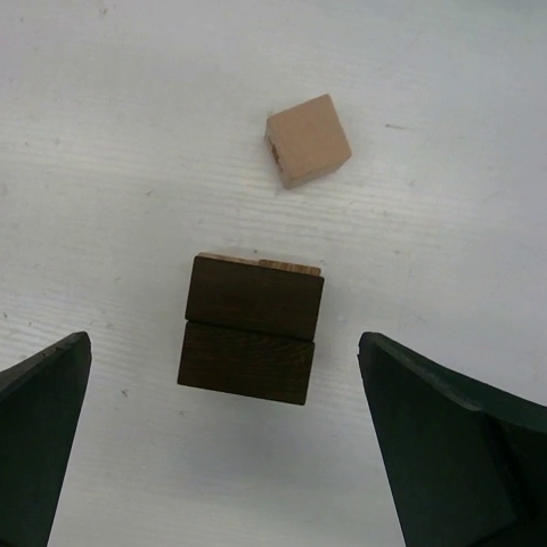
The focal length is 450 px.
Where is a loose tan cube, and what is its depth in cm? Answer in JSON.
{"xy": [309, 139], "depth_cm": 19.7}
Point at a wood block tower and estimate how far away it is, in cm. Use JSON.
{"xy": [248, 331], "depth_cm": 20.0}
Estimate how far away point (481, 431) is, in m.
0.079
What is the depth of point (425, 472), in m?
0.102
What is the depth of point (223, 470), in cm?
23.2
